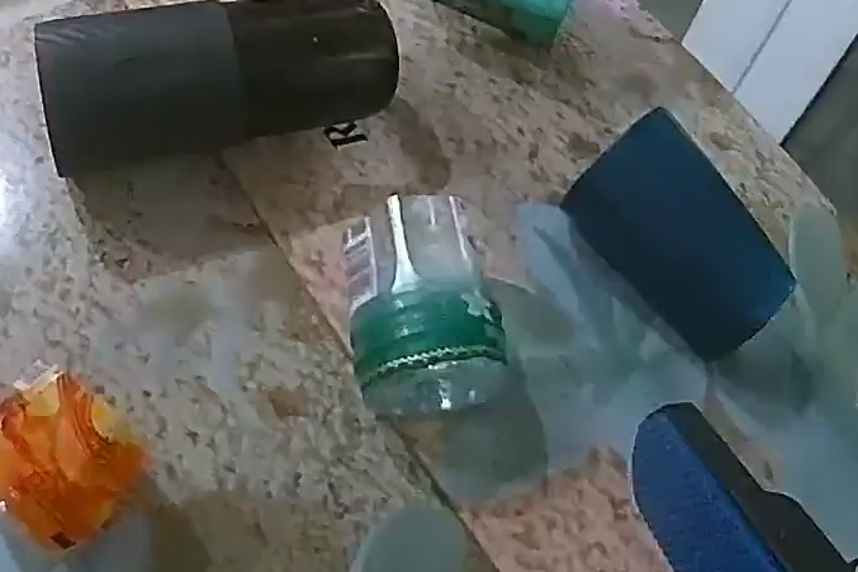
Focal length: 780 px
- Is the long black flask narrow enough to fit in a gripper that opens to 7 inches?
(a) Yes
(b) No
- a
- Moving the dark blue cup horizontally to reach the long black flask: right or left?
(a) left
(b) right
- a
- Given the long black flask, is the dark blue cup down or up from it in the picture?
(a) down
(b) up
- a
